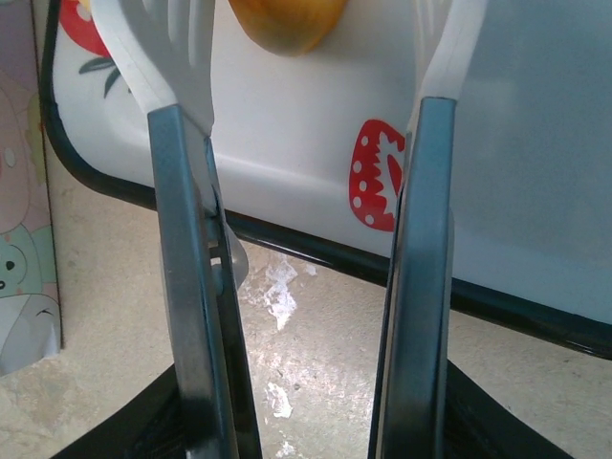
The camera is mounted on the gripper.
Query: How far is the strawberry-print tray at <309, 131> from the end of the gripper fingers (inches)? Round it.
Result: 3
